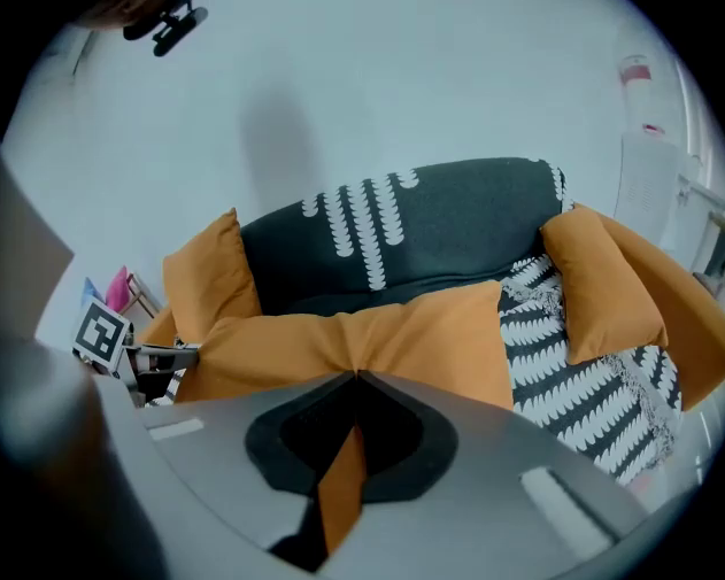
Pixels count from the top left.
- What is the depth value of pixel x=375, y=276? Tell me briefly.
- About 46.7 cm.
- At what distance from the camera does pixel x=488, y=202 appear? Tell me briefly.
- 35.1 cm or so.
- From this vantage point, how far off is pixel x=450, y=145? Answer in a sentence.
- It's 34.1 cm away.
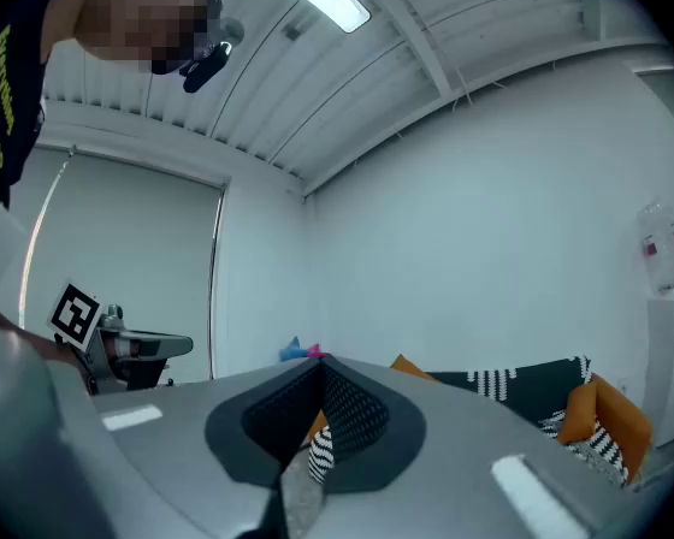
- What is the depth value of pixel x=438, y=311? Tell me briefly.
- About 117.1 cm.
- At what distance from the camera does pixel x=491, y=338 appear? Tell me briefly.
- 91.2 cm or so.
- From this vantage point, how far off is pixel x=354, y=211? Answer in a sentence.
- It's 180.2 cm away.
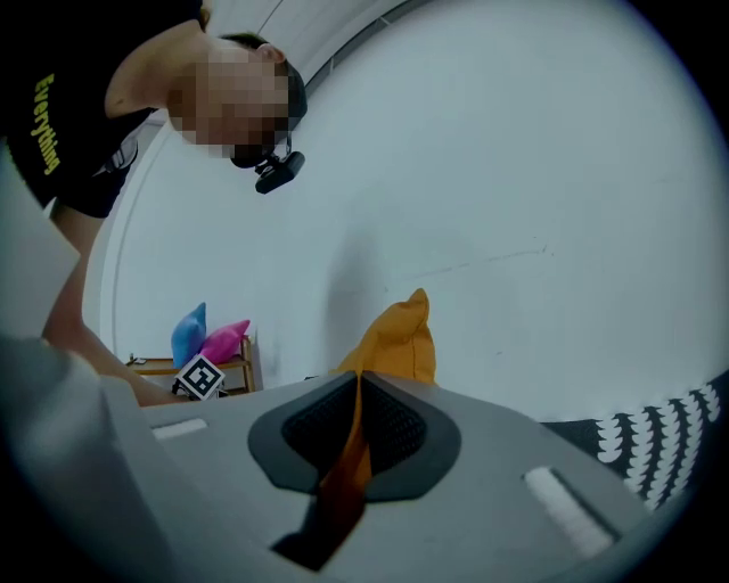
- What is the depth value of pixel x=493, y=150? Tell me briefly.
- About 24.1 cm.
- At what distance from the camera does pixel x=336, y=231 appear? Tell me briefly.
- 55.7 cm or so.
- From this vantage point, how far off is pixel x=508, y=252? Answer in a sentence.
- It's 24.1 cm away.
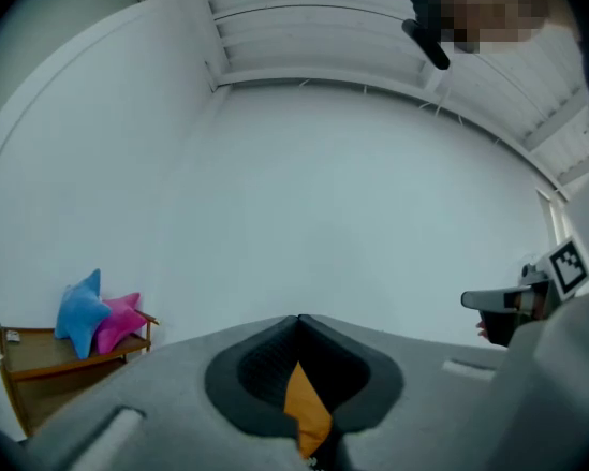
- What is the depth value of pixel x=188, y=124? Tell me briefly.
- About 96.9 cm.
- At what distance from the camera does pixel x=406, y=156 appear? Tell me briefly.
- 91.1 cm or so.
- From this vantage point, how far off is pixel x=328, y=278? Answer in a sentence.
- It's 74.4 cm away.
